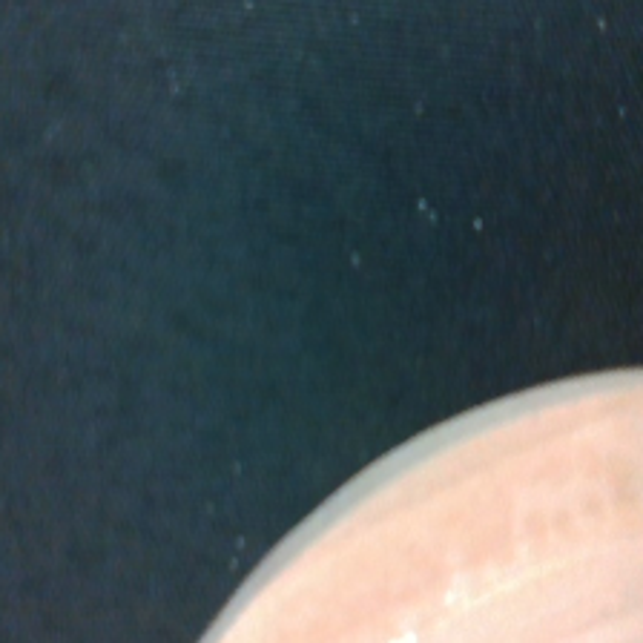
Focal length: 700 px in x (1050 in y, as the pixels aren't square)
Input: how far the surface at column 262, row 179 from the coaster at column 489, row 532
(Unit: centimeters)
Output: About 3.0 cm
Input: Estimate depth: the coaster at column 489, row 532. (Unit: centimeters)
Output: About 5.8 cm
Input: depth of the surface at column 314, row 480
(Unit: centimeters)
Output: About 6.9 cm
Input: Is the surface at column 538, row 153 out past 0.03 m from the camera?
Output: Yes
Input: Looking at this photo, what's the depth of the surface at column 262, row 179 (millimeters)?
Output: About 68 mm
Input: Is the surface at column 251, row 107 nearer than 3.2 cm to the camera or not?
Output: No
